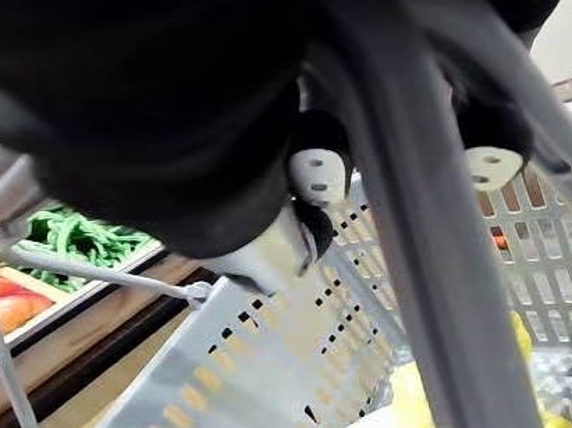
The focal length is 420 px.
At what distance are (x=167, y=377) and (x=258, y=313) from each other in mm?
77

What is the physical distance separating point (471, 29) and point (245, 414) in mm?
282

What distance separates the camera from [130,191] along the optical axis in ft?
0.225

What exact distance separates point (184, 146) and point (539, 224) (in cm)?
27.0

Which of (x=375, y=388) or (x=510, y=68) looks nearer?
(x=510, y=68)

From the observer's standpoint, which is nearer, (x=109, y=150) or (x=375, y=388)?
(x=109, y=150)

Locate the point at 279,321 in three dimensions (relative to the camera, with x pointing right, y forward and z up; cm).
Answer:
(-0.5, 32.0, -8.1)

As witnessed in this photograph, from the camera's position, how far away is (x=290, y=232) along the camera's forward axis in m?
0.098

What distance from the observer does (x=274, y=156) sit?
0.254 ft

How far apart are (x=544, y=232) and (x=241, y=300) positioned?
0.691ft

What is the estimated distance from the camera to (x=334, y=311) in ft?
1.168

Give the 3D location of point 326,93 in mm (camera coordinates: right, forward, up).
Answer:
(6, 66, 19)

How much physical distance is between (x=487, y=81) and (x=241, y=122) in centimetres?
4.1

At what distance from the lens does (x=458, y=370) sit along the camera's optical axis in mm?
57

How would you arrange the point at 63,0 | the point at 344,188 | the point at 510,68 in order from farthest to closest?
the point at 344,188 → the point at 510,68 → the point at 63,0

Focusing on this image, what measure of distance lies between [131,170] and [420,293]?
46 mm

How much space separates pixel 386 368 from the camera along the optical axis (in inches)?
14.65

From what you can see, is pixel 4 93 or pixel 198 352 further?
pixel 198 352

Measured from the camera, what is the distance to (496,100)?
72 millimetres

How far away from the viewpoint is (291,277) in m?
0.110

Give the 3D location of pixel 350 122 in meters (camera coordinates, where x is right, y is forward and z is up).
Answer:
(0.009, 0.061, 0.013)

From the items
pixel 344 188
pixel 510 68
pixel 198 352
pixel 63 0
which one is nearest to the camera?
pixel 63 0

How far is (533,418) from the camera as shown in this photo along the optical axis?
0.189ft
